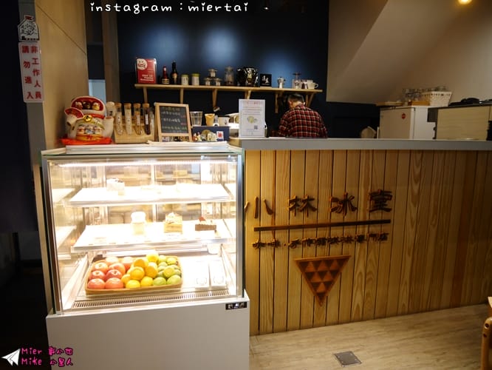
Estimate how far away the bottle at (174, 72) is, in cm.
373.2
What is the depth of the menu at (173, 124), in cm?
195.0
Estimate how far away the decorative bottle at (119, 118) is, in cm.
187.0
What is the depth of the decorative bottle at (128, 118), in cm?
188.5
